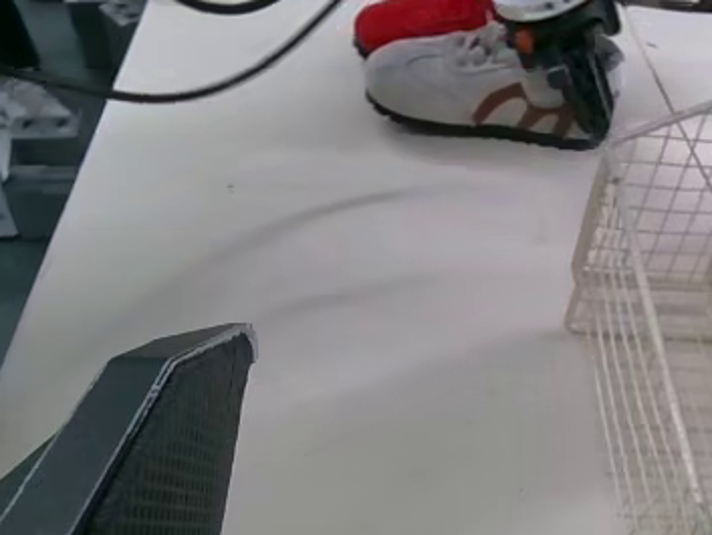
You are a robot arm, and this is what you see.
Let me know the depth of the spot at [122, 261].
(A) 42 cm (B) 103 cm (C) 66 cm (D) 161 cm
A
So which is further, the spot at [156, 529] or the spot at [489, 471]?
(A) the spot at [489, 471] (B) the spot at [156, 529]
A
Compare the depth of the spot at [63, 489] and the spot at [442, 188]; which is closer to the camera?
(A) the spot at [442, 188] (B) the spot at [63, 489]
B
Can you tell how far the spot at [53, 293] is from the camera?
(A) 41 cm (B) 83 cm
A
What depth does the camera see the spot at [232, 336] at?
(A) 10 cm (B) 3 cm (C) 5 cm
A
